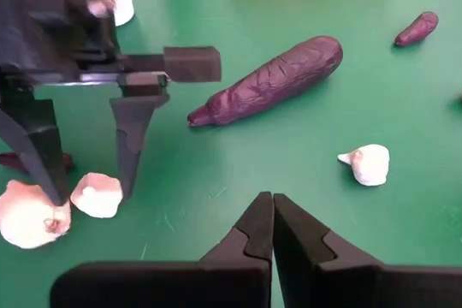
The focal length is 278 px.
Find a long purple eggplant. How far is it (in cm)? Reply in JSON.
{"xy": [271, 79], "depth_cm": 24.4}
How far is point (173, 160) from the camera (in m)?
0.241
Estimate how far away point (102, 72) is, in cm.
16.3
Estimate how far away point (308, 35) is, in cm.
31.8
